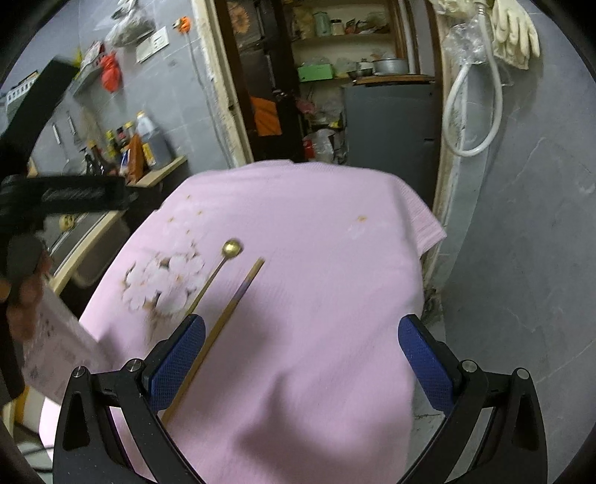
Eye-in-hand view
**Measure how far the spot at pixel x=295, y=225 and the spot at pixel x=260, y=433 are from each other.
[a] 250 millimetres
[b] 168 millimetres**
a

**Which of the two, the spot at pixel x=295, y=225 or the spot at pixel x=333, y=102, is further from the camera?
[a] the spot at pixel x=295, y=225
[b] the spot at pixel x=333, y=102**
b

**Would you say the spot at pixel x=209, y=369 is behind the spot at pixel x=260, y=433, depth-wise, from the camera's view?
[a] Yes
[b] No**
a

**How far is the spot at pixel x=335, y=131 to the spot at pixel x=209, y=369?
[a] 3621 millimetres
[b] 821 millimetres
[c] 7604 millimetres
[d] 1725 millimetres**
d

